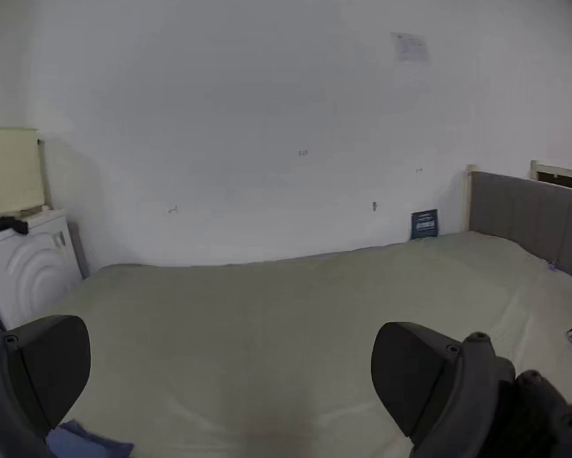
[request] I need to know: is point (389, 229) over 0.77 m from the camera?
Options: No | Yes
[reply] Yes
